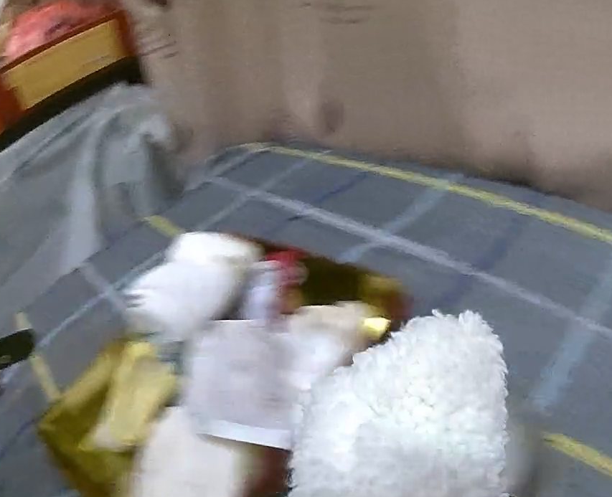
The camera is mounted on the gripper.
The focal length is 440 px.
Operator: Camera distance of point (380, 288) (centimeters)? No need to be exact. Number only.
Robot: 31
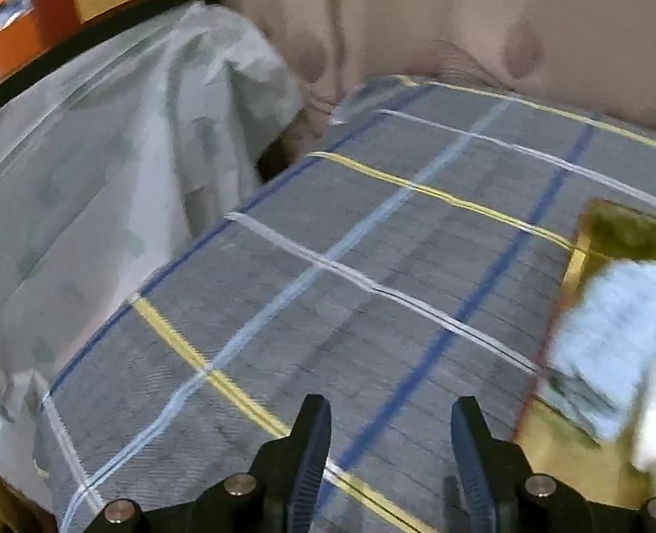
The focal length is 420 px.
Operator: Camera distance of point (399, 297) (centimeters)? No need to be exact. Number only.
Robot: 26
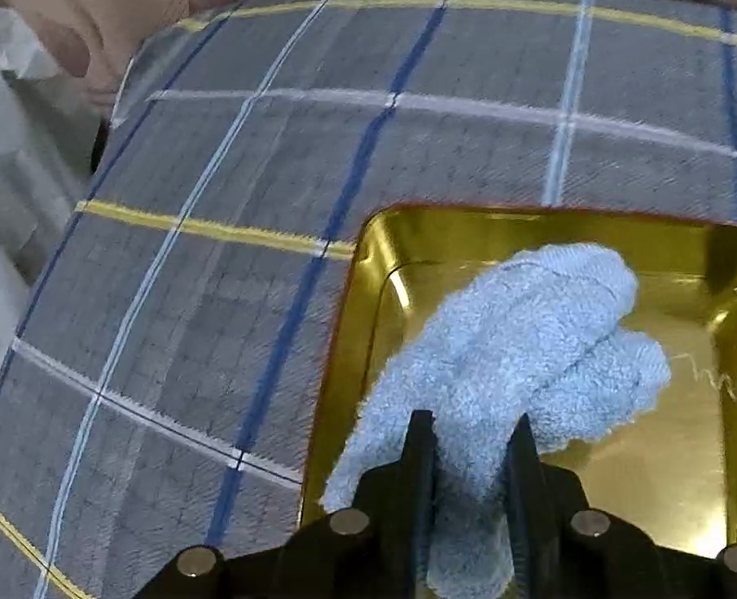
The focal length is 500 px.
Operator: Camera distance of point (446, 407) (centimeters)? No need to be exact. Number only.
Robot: 11
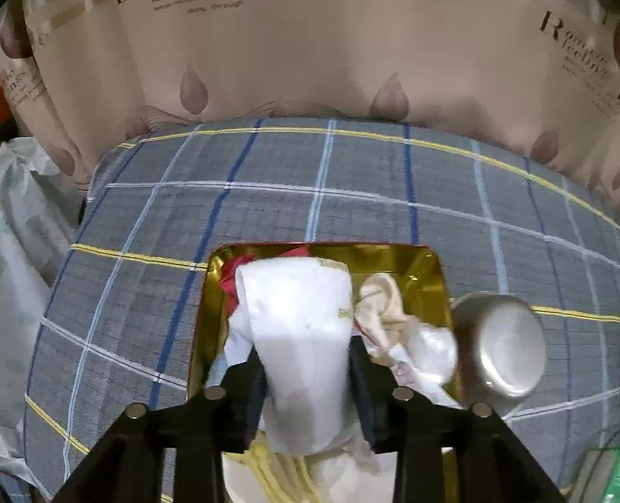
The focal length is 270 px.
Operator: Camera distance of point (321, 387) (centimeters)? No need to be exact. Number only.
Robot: 10
